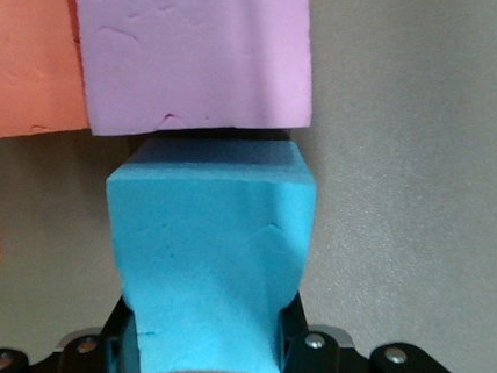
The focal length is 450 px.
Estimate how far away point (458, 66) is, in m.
0.180
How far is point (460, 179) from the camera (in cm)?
18.6
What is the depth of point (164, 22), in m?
0.123
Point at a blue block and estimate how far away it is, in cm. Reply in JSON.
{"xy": [211, 215], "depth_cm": 12.1}
